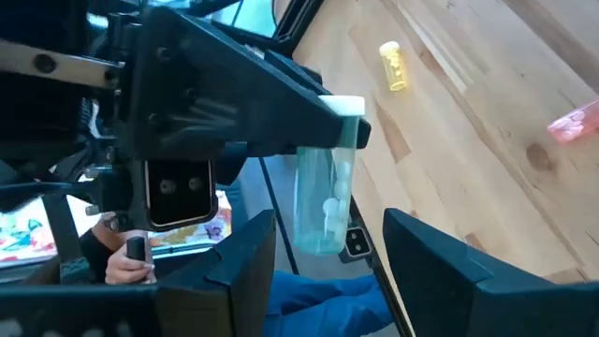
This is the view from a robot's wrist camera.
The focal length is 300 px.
To grasp the yellow-filled bottle, the jaws have to slide right.
In the pointing direction, the distance still to close between the jaws and the yellow-filled bottle is 0.360 m.
To line the gripper up with the yellow-filled bottle in its own frame, it must move 0.066 m up.
